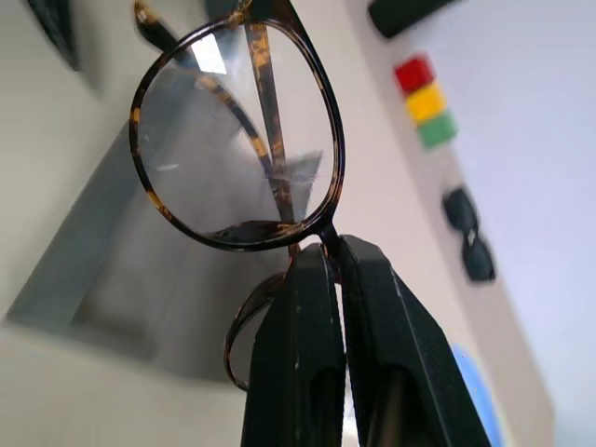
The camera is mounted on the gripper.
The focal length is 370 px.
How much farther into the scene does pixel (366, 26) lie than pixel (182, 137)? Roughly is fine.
16 inches.

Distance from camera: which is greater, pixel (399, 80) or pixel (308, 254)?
Pixel (399, 80).

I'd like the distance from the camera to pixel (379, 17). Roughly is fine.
20 inches.

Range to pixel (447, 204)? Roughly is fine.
20 inches.

